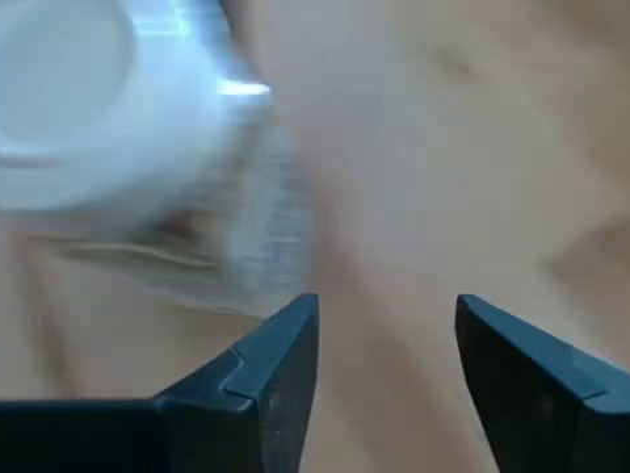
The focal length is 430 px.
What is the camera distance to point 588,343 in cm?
13.9

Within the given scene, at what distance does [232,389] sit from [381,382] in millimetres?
95

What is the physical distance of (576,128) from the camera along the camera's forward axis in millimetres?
164

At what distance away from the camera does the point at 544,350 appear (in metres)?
0.07

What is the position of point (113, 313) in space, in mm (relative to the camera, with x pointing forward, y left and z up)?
(165, 75, -29)

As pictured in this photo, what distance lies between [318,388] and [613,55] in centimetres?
18.4

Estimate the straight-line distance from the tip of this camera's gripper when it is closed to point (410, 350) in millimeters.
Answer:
46

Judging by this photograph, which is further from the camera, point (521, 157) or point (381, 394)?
point (521, 157)

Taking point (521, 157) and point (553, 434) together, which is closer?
point (553, 434)

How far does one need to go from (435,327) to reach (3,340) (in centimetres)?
16.0

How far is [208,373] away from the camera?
66mm

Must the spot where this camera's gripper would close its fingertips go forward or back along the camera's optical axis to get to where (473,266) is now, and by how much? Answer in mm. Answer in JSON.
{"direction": "forward", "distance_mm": 45}

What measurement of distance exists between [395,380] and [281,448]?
0.08 m

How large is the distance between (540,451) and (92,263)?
164 mm

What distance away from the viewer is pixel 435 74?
0.590 ft

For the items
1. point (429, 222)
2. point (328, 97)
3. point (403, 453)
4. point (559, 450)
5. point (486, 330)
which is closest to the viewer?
point (559, 450)

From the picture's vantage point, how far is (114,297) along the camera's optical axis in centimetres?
16.7

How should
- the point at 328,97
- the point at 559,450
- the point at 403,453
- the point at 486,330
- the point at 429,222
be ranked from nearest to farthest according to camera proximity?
1. the point at 559,450
2. the point at 486,330
3. the point at 403,453
4. the point at 429,222
5. the point at 328,97

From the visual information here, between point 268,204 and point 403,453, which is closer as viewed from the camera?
point 403,453

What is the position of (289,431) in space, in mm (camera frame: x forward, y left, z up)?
(76, 4, -35)

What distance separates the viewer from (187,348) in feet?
0.52

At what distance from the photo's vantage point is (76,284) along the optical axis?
17.1 centimetres

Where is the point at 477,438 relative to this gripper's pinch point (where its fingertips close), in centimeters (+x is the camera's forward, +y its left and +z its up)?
(2.7, -3.3, -4.7)

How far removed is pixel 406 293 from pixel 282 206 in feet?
0.19

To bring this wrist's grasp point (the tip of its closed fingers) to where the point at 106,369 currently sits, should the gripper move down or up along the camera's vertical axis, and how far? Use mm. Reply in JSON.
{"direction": "down", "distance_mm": 29}

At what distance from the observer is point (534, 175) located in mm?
160

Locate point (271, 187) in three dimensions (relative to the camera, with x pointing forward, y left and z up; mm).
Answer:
(173, 17, 20)
